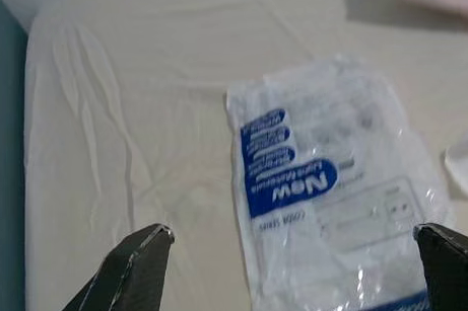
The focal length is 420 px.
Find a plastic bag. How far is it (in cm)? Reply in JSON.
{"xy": [329, 217], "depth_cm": 36.9}
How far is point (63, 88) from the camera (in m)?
0.590
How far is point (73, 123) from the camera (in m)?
0.545
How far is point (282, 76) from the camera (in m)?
0.482
